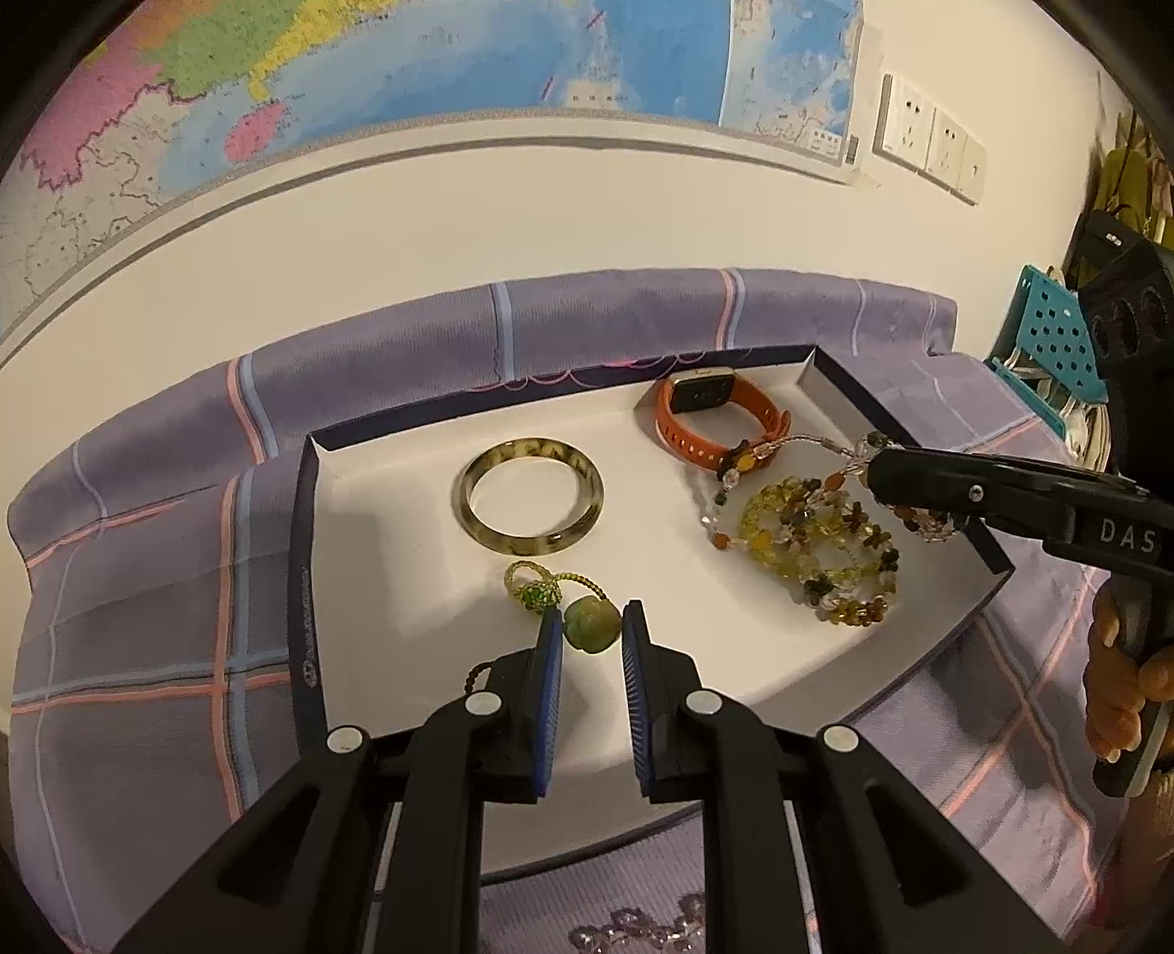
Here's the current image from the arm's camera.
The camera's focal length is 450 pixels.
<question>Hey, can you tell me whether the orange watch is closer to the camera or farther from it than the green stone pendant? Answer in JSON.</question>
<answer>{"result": "farther"}</answer>
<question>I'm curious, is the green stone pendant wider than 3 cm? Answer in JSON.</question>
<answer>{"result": false}</answer>
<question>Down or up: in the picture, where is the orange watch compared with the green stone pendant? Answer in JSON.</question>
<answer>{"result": "up"}</answer>
